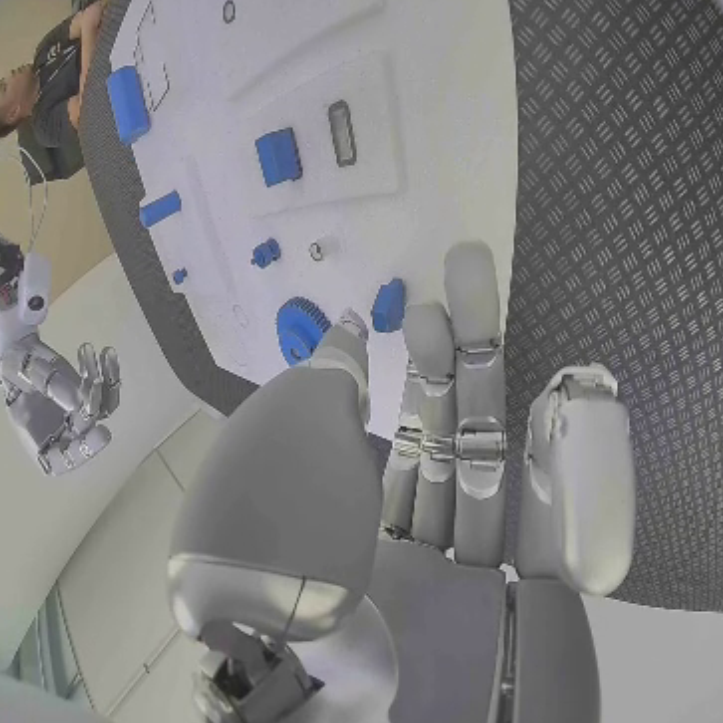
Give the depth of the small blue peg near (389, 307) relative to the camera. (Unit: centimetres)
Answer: 13.9 centimeters
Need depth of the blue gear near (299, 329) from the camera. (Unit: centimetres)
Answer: 19.9 centimeters
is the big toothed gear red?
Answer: no, it's blue
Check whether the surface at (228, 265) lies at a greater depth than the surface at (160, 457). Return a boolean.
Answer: false
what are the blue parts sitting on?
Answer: a white board on a dark textured surface
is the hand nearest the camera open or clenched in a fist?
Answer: It's open, with the fingers extended.
